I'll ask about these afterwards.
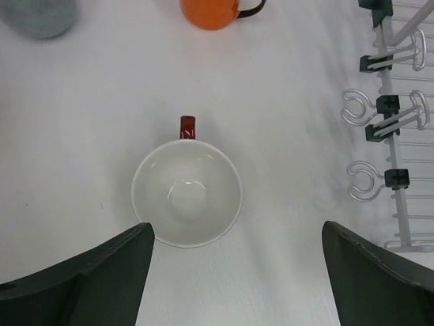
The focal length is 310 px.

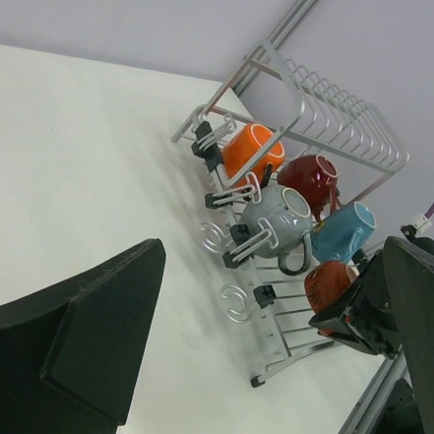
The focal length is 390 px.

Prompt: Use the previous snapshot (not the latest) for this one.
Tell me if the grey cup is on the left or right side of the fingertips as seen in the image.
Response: left

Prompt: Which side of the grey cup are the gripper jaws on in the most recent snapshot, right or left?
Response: left

